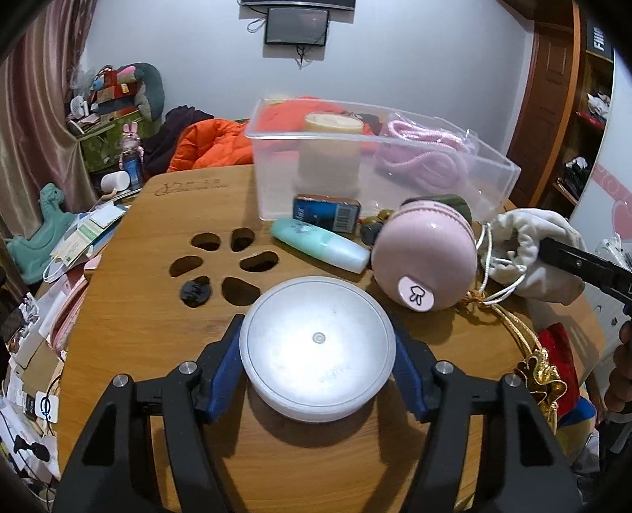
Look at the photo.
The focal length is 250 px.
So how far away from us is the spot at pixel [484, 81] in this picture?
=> About 136.2 cm.
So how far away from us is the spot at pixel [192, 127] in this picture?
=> About 38.6 cm.
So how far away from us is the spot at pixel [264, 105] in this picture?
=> About 25.4 cm.
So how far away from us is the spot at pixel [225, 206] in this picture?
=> About 21.0 cm.
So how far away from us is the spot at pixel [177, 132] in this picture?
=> About 77.0 cm.
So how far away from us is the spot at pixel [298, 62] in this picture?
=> About 132.0 cm.
